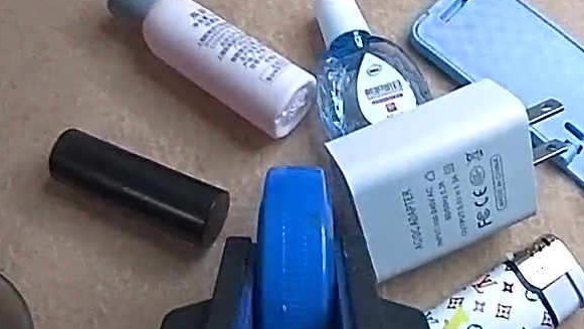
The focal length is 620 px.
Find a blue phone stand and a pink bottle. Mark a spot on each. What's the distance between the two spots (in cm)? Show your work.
Blue phone stand: pixel (533, 72), depth ≈ 18.0 cm
Pink bottle: pixel (211, 67), depth ≈ 17.3 cm
Gap in the image plane ≈ 9.6 cm
Depth gap = 18.0 - 17.3 = 0.7 cm
Straight-line distance = sqrt(gap in the image plane^2 + depth gap^2) = sqrt(9.6^2 + 0.7^2) = 9.6 cm
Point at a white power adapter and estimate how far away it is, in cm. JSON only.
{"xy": [432, 178], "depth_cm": 14.0}
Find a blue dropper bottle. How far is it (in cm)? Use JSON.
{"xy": [367, 77], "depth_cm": 17.0}
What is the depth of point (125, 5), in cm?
18.9
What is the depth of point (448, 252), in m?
0.149
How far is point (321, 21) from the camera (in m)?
0.188
